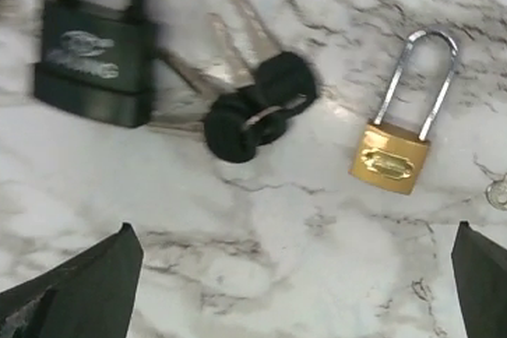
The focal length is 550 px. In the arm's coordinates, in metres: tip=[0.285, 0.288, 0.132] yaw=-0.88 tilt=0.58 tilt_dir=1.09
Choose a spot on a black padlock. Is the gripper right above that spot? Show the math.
Black padlock: pixel (95, 71)
Going straight down, the gripper lands at: (360, 139)
Offset right in the image ≈ -0.116 m
Offset up in the image ≈ 0.030 m
Image right, in the arm's axes = (cos(yaw), sin(yaw)) = (cos(-0.88), sin(-0.88)) = (0.637, -0.771)
Image up, in the arm's axes = (-sin(yaw), cos(yaw)) = (0.771, 0.637)
Move = offset right * image right + offset up * image up = -0.116 * (0.637, -0.771) + 0.030 * (0.771, 0.637) = (-0.051, 0.109) m
Target = tip + move = (0.285, 0.288) + (-0.051, 0.109) = (0.234, 0.397) m
Length of the move = sqrt((-0.051)^2 + 0.109^2) = 0.120 m
Lined up (within 0.02 m)? 0.120 >= 0.02, so no
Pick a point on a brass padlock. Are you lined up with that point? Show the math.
Brass padlock: pixel (390, 155)
Going straight down, the gripper lands at: (360, 139)
Offset right in the image ≈ 0.013 m
Offset up in the image ≈ -0.007 m
Image right, in the arm's axes = (cos(yaw), sin(yaw)) = (cos(-0.88), sin(-0.88)) = (0.637, -0.771)
Image up, in the arm's axes = (-sin(yaw), cos(yaw)) = (0.771, 0.637)
Move = offset right * image right + offset up * image up = 0.013 * (0.637, -0.771) + (-0.007) * (0.771, 0.637) = (0.003, -0.014) m
Target = tip + move = (0.285, 0.288) + (0.003, -0.014) = (0.288, 0.274) m
Length of the move = sqrt(0.003^2 + (-0.014)^2) = 0.014 m
Lined up (within 0.02 m)? 0.014 < 0.02, so yes
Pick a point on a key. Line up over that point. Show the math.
Key: pixel (504, 193)
Going straight down, the gripper lands at: (360, 139)
Offset right in the image ≈ 0.065 m
Offset up in the image ≈ -0.025 m
Image right, in the arm's axes = (cos(yaw), sin(yaw)) = (cos(-0.88), sin(-0.88)) = (0.637, -0.771)
Image up, in the arm's axes = (-sin(yaw), cos(yaw)) = (0.771, 0.637)
Move = offset right * image right + offset up * image up = 0.065 * (0.637, -0.771) + (-0.025) * (0.771, 0.637) = (0.022, -0.066) m
Target = tip + move = (0.285, 0.288) + (0.022, -0.066) = (0.307, 0.222) m
Length of the move = sqrt(0.022^2 + (-0.066)^2) = 0.070 m
Lined up before moving (within 0.02 m)? 0.070 >= 0.02, so no
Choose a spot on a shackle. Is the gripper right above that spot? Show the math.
Shackle: pixel (423, 32)
Going straight down, the gripper lands at: (360, 139)
Offset right in the image ≈ 0.025 m
Offset up in the image ≈ 0.046 m
Image right, in the arm's axes = (cos(yaw), sin(yaw)) = (cos(-0.88), sin(-0.88)) = (0.637, -0.771)
Image up, in the arm's axes = (-sin(yaw), cos(yaw)) = (0.771, 0.637)
Move = offset right * image right + offset up * image up = 0.025 * (0.637, -0.771) + 0.046 * (0.771, 0.637) = (0.051, 0.010) m
Target = tip + move = (0.285, 0.288) + (0.051, 0.010) = (0.336, 0.298) m
Length of the move = sqrt(0.051^2 + 0.010^2) = 0.052 m
Lined up (within 0.02 m)? 0.052 >= 0.02, so no
